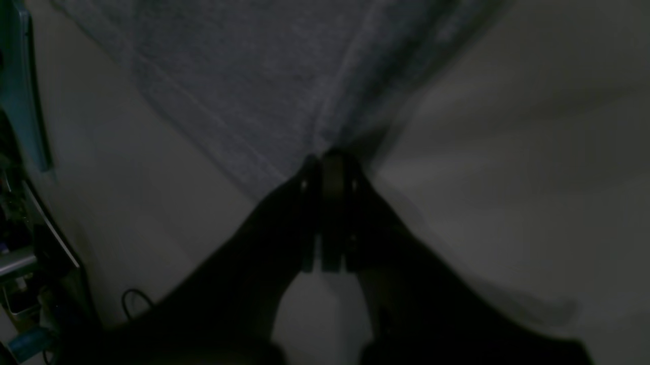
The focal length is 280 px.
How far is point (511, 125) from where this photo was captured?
92 millimetres

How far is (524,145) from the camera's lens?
9.2cm

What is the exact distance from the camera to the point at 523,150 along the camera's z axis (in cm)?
9.3
